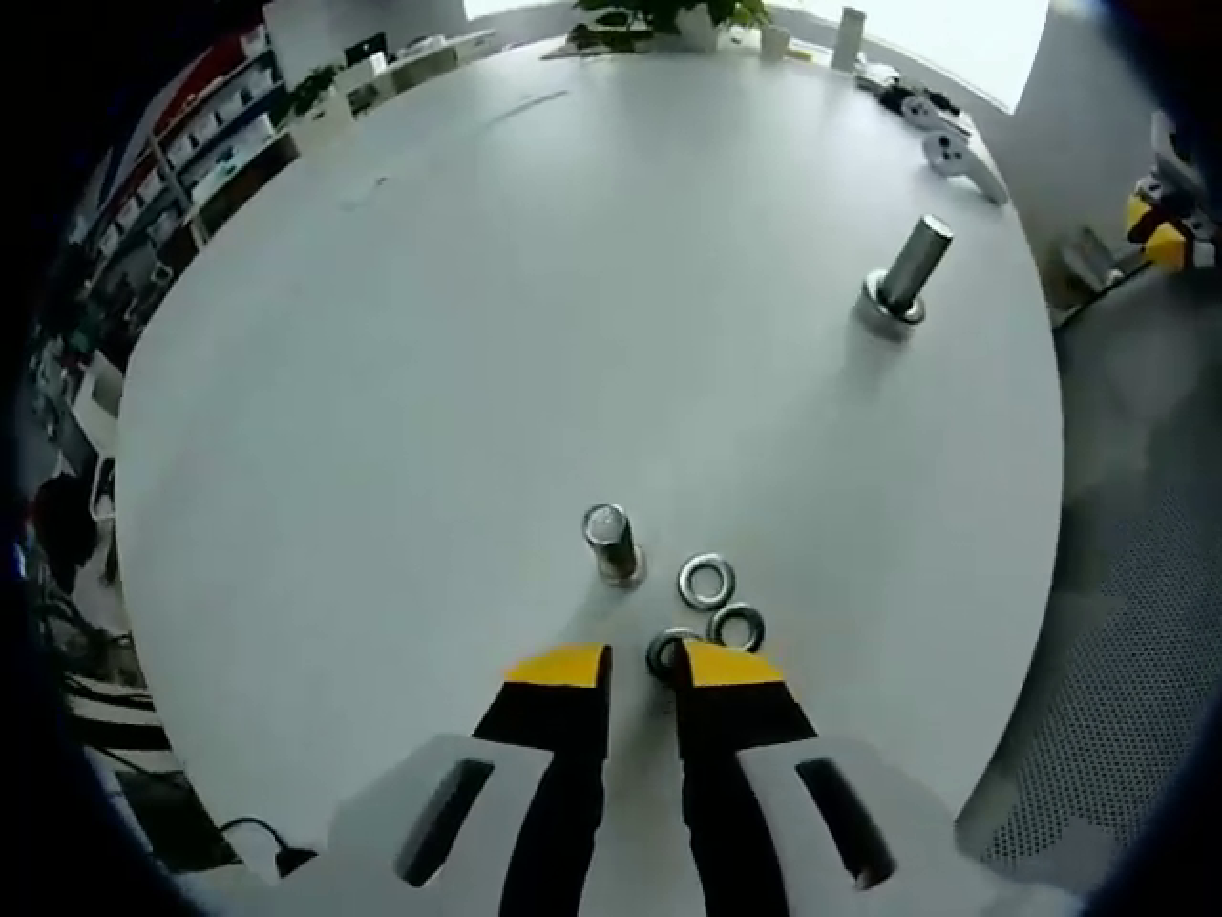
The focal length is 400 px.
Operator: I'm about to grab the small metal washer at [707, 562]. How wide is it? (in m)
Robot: 0.019 m
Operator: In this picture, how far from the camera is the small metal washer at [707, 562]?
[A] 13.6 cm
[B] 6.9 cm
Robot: A
